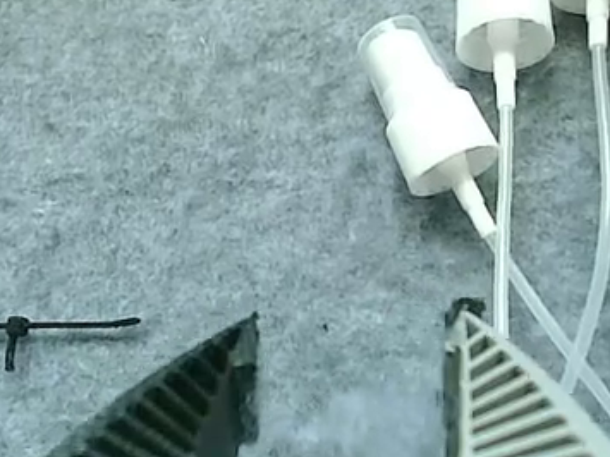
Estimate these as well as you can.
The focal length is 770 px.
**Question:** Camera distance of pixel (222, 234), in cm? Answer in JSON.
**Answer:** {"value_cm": 20.2}

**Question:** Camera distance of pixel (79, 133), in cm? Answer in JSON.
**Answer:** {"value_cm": 22.1}

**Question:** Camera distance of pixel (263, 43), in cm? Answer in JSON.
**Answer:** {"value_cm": 21.6}

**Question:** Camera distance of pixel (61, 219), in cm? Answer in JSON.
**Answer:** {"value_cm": 21.4}

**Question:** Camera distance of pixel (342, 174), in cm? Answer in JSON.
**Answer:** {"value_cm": 20.0}

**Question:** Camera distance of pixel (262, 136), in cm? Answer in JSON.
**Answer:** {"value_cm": 20.8}

